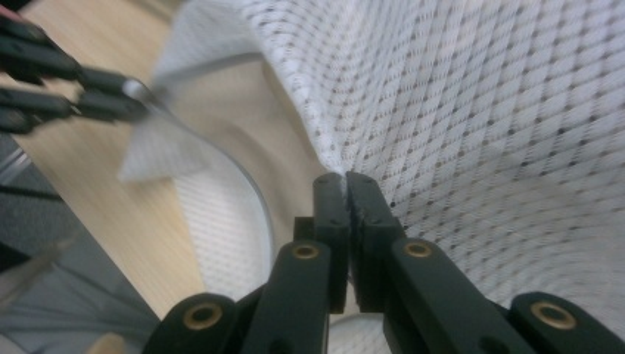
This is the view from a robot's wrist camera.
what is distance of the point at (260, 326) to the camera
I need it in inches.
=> It's roughly 2.0in from the lens.
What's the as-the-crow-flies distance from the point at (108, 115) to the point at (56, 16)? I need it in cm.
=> 25.8cm or so.
